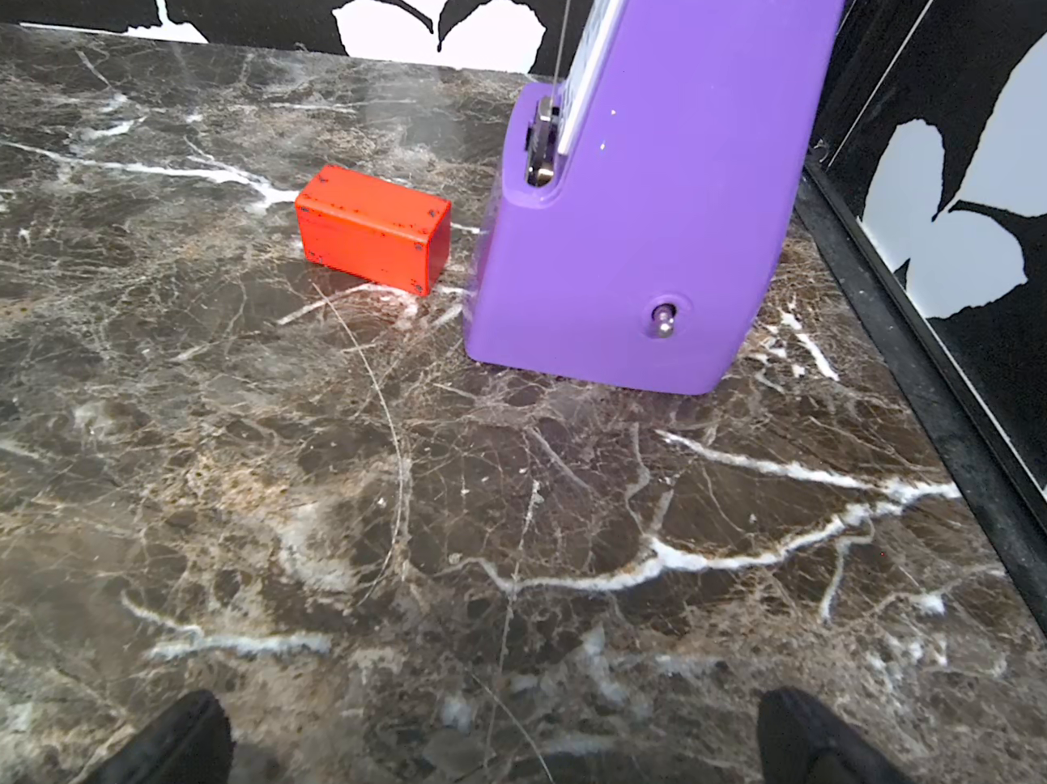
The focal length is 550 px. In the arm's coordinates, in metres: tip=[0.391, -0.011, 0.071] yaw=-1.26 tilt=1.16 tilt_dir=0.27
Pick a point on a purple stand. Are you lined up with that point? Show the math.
Purple stand: pixel (656, 222)
Spot straight below the gripper: (467, 768)
Offset right in the image ~ 0.050 m
Offset up in the image ~ 0.128 m
Image right, in the arm's axes = (cos(yaw), sin(yaw)) = (cos(-1.26), sin(-1.26)) = (0.306, -0.952)
Image up, in the arm's axes = (-sin(yaw), cos(yaw)) = (0.952, 0.306)
Move = offset right * image right + offset up * image up = 0.050 * (0.306, -0.952) + 0.128 * (0.952, 0.306) = (0.137, -0.008) m
Target = tip + move = (0.391, -0.011) + (0.137, -0.008) = (0.528, -0.019) m
Distance to move = sqrt(0.137**2 + (-0.008)**2) = 0.137 m
Lined up (within 0.02 m)? 0.137 >= 0.02, so no
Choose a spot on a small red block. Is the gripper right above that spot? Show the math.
Small red block: pixel (376, 230)
Spot straight below the gripper: (467, 768)
Offset right in the image ~ -0.045 m
Offset up in the image ~ 0.166 m
Image right, in the arm's axes = (cos(yaw), sin(yaw)) = (cos(-1.26), sin(-1.26)) = (0.306, -0.952)
Image up, in the arm's axes = (-sin(yaw), cos(yaw)) = (0.952, 0.306)
Move = offset right * image right + offset up * image up = -0.045 * (0.306, -0.952) + 0.166 * (0.952, 0.306) = (0.144, 0.094) m
Target = tip + move = (0.391, -0.011) + (0.144, 0.094) = (0.535, 0.083) m
Distance to move = sqrt(0.144**2 + 0.094**2) = 0.172 m
Lined up (within 0.02 m)? 0.172 >= 0.02, so no
